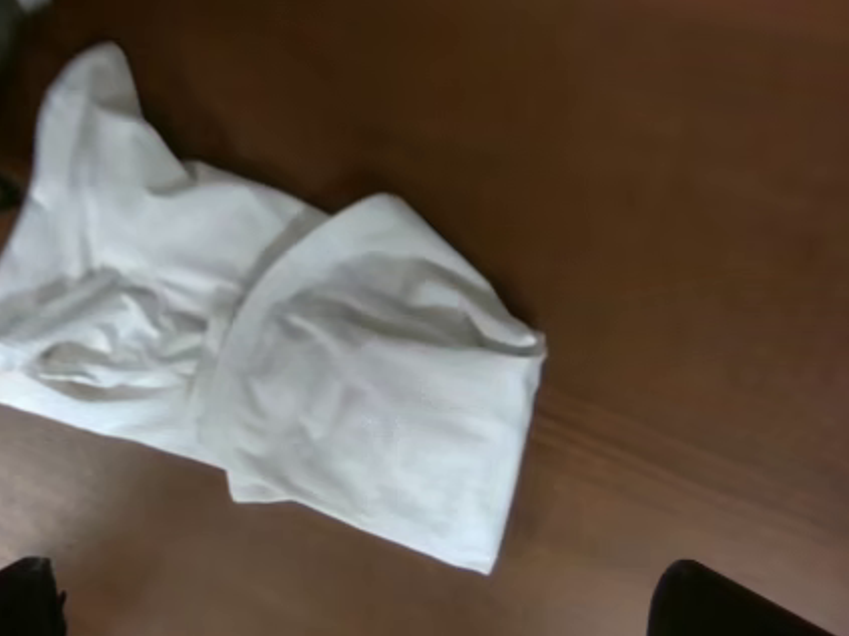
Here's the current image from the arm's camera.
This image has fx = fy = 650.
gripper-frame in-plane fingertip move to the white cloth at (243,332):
left 0.076 m and down 0.095 m
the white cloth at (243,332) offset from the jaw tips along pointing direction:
0.326 m
